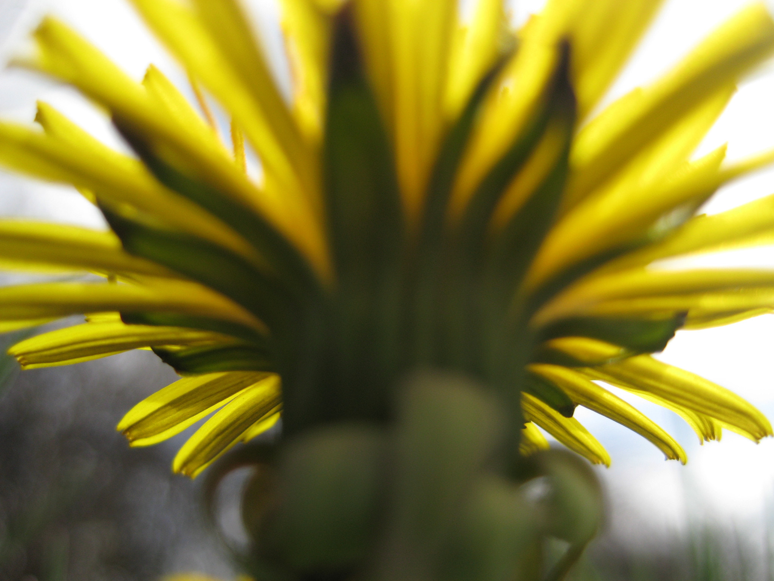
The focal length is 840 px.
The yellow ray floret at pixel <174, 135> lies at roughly 2.8 cm from the camera.
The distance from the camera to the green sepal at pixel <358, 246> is 2.8 cm.
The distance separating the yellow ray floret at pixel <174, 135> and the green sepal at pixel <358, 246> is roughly 0.7 cm.
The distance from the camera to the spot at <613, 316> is 3.3 cm.
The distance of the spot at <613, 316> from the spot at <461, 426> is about 1.2 cm.
